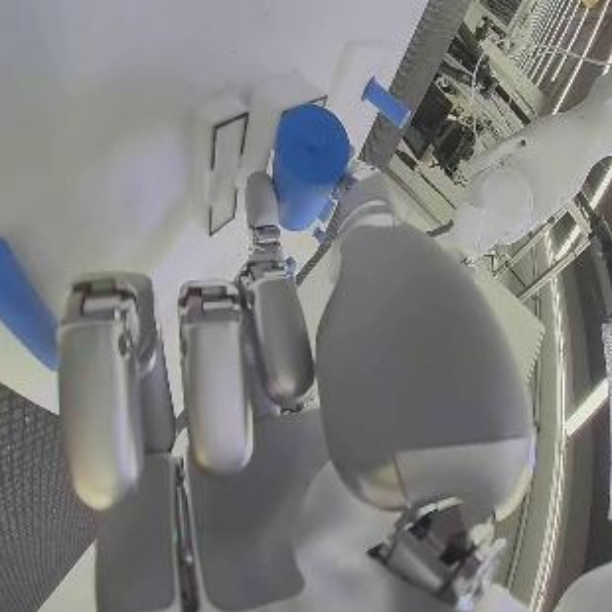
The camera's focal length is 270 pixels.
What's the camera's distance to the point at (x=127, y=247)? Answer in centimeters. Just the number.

10.1

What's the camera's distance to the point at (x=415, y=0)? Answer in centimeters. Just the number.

16.8

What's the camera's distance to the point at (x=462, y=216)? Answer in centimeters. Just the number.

29.9

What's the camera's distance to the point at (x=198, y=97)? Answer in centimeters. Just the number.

8.5

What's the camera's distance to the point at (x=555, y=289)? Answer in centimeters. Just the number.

170.6

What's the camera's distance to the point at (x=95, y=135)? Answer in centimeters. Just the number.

6.1

